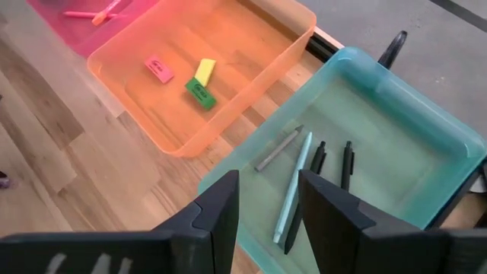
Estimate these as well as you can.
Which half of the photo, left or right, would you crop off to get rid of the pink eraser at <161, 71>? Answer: left
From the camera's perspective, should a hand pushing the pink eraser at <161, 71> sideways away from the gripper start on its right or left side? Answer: right
